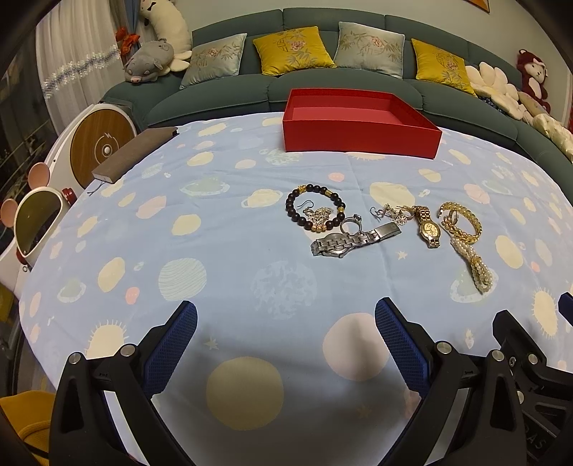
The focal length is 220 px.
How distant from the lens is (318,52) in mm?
919

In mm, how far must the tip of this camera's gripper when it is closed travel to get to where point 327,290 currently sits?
44

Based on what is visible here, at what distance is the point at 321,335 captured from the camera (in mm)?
140

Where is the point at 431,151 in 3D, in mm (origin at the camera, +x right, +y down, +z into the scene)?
(220, -138, 269)

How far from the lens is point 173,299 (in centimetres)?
16.5

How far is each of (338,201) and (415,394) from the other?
0.614 ft

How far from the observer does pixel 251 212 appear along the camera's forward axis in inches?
8.88

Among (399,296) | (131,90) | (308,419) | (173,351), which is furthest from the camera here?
(131,90)

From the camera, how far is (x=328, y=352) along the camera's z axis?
131 mm

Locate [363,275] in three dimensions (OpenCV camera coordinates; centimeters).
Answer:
(6.0, 2.7, 16.7)

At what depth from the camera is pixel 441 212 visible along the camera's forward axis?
7.80 inches

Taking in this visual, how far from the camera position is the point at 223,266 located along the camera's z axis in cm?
18.4

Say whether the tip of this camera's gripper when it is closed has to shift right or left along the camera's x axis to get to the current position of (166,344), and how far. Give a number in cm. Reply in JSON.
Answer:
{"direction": "left", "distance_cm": 5.0}

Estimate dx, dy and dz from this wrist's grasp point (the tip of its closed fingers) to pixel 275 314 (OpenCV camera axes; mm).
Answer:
(-8, 18, 23)

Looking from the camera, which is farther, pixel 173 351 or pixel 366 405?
pixel 366 405

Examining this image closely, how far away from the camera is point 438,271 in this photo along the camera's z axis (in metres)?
0.159

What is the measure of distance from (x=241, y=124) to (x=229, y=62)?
1.021m

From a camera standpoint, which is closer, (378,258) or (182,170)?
(378,258)

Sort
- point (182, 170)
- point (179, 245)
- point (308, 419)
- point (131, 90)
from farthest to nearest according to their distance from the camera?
point (131, 90) → point (182, 170) → point (179, 245) → point (308, 419)

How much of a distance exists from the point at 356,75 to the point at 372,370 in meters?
1.152

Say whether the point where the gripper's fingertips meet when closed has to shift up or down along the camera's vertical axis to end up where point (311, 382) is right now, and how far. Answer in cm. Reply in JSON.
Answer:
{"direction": "down", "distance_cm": 5.4}

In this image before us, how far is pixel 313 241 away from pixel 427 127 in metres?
0.296

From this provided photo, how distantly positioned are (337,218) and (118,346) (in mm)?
235

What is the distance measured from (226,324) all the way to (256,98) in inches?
38.33

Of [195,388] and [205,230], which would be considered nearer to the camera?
[195,388]

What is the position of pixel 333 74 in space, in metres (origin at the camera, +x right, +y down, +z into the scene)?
(0.216, -0.790, 0.823)

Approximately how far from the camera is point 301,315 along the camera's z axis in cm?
15.1
